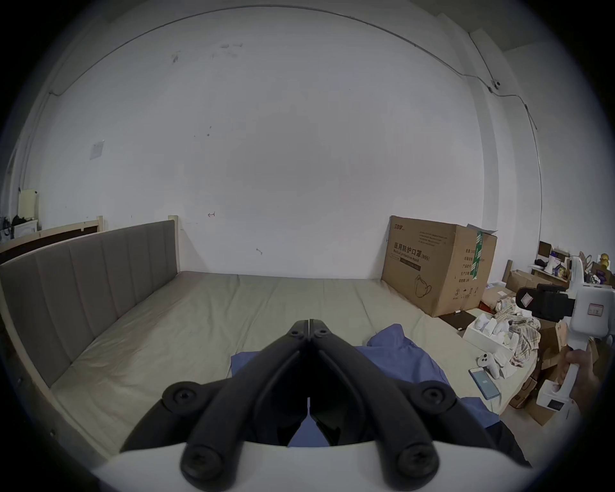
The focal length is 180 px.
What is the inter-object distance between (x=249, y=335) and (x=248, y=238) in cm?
69.1

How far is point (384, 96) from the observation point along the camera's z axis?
3.472 feet

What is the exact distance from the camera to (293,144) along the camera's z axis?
42.02 inches

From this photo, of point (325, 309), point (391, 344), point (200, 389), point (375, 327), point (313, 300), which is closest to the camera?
point (200, 389)

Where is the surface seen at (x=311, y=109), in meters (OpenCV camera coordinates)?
(0.027, -0.948, 1.027)

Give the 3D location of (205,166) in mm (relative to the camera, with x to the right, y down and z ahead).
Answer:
(-667, -528, 997)

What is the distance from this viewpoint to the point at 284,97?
0.980 metres

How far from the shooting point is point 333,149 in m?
1.109

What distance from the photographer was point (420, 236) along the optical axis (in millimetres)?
962

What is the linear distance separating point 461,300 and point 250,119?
5.694ft

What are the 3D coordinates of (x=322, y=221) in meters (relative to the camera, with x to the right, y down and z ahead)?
(0.101, -0.168, 1.199)

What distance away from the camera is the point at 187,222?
104.5 centimetres

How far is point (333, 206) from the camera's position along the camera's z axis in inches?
46.85

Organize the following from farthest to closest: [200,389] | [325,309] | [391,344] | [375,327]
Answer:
[325,309] → [375,327] → [391,344] → [200,389]

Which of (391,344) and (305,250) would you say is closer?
(391,344)

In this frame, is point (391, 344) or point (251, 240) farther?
point (251, 240)

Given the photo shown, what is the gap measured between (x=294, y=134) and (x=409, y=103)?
3.560ft

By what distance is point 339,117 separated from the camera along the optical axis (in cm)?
106.3

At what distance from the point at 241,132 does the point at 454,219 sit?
192.7 cm

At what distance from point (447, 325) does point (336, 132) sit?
1.348 meters

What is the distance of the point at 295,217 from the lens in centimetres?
116.6

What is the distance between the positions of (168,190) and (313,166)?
1012 millimetres
